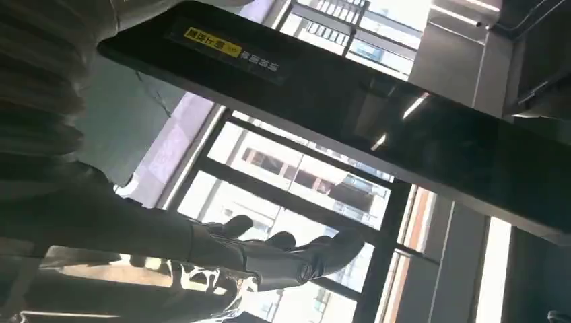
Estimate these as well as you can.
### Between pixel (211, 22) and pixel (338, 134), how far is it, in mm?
Approx. 271 millimeters.

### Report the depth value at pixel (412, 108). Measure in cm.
Approx. 43.1 centimeters.

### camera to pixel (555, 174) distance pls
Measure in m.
Approx. 0.409 meters.

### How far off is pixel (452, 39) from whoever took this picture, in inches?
Approx. 116.0 inches.

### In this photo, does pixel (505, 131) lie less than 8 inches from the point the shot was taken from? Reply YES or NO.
NO.

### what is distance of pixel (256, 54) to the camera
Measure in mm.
Approx. 450 millimeters.

